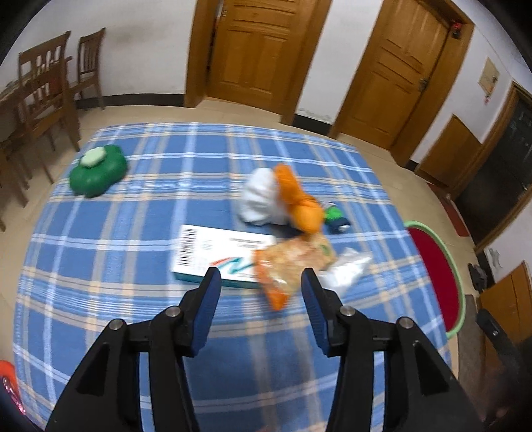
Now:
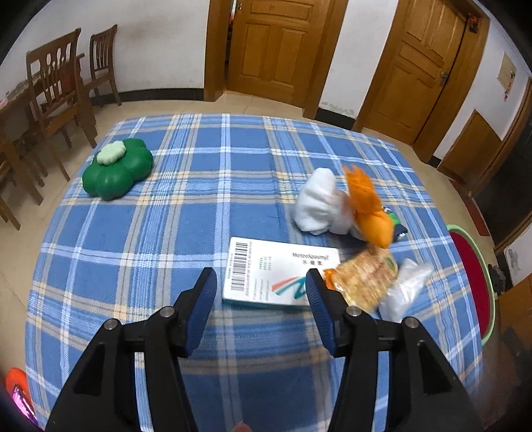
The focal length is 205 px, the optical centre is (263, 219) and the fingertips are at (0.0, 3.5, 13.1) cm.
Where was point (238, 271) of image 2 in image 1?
[185, 251]
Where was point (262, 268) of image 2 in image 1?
[204, 248]
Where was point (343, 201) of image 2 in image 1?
[277, 195]
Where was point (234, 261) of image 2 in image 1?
[183, 242]
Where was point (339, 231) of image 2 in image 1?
[278, 221]
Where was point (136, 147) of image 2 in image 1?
[114, 153]
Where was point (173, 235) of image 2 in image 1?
[140, 225]
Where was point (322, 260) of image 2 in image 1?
[256, 244]
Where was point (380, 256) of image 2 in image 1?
[314, 242]
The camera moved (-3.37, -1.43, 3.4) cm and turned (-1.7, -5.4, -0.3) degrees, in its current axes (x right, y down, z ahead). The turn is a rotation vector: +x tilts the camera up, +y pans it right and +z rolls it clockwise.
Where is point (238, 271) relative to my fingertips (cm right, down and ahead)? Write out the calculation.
Same point in image 1: (185, 251)
Lens distortion: too large to triangulate
Depth ≈ 13.8 cm
Right of the camera ≈ -1.8 cm
Down from the camera ≈ 3.6 cm
From the fingertips = (right, down, depth) - fingertips = (-1.8, 3.6, 13.8) - (0.0, 3.5, 13.1) = (-1.8, 0.1, 0.7) cm
Between the fingers? maybe
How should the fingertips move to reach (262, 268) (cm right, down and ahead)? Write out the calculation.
Same point in image 1: (204, 248)
Lens distortion: small
With the camera's turn undone = (204, 248) rotated by (1.7, 5.4, 0.3) degrees = (224, 241)
Disparity in x = 224 - 262 = -38 px
Pixels from centre = 224 - 263 = -39 px
Depth = (focal length · move right - pixels from centre · move ahead) / disparity = (205 · (-3.37) - (-39) · 3.4) / (-38) = (-690.85 - (-132.6)) / (-38) = -558.25 / (-38) = 14.7 cm
Right of the camera = (x - centre x) · depth / focal length = (262 - 263) · 14.7 / 205 = -0.1 cm
Down from the camera = (y - centre y) · depth / focal length = (268 - 219) · 14.7 / 205 = 3.5 cm
From the fingertips = (right, down, depth) - fingertips = (-0.1, 3.5, 14.7) - (0.0, 3.5, 13.1) = (-0.1, 0.0, 1.6) cm
Between the fingers? no
